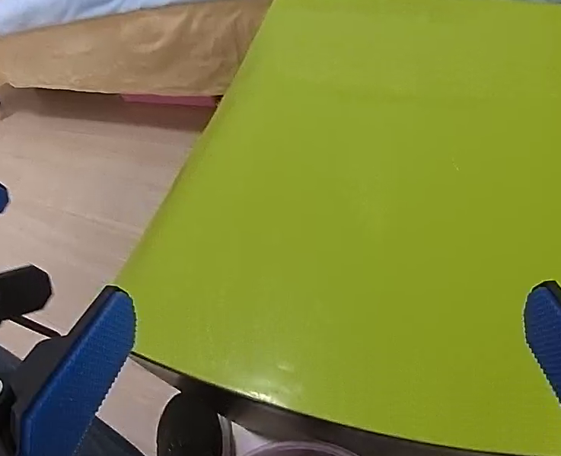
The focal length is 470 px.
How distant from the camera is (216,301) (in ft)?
1.330

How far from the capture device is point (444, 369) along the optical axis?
0.322m

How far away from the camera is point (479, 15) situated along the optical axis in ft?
1.786

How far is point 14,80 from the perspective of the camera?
1268 millimetres

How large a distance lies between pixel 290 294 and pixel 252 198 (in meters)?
0.116

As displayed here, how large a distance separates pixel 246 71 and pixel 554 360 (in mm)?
568

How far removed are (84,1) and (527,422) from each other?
1.071 m

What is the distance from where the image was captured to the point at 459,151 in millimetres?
431

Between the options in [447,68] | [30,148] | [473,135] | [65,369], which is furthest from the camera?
[30,148]

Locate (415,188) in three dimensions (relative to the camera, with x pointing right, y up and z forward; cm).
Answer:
(12.5, 3.5, 42.0)

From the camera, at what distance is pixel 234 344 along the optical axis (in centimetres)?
37.8

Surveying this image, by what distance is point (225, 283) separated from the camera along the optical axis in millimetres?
414

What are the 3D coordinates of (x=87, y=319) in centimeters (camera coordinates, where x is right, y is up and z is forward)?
(-4.4, -2.2, 9.9)

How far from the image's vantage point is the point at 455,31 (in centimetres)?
53.8

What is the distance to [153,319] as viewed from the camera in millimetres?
410

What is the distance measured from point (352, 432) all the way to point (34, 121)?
149.3 centimetres

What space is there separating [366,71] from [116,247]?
71.4 cm

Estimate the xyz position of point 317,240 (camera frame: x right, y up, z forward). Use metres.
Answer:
(0.032, -0.012, 0.416)

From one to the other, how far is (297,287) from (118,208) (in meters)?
0.798

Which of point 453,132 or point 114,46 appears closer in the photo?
point 453,132

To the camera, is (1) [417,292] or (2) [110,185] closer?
(1) [417,292]

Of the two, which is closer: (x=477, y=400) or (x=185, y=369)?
(x=477, y=400)

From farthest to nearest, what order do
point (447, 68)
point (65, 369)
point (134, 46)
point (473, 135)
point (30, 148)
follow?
point (30, 148) → point (134, 46) → point (447, 68) → point (473, 135) → point (65, 369)
